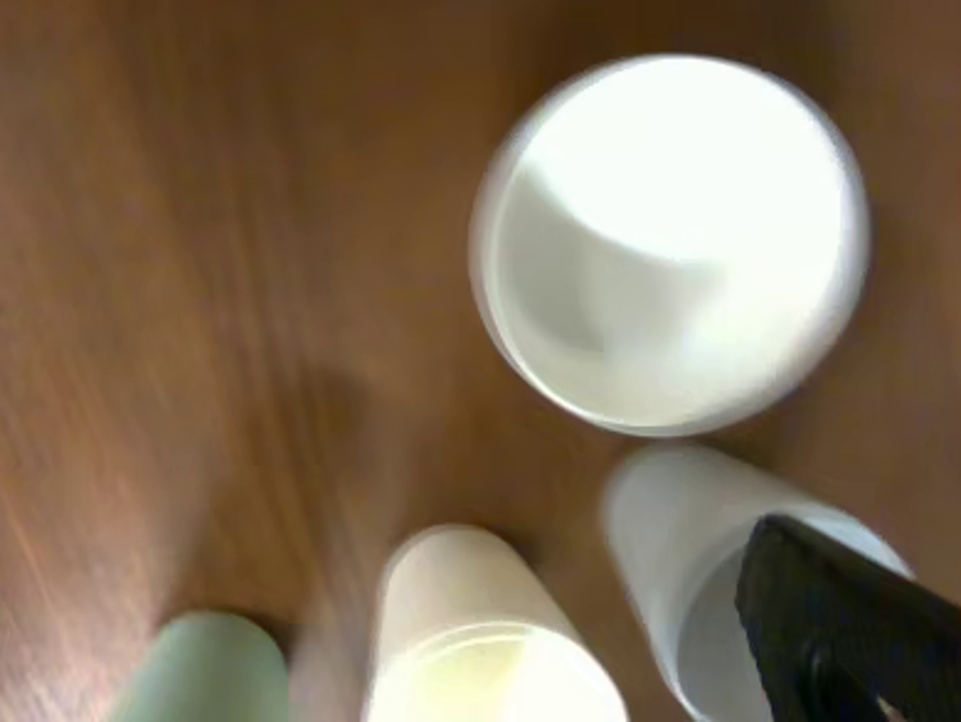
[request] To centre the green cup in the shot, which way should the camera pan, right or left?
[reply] Left
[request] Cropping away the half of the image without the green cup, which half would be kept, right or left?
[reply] Left
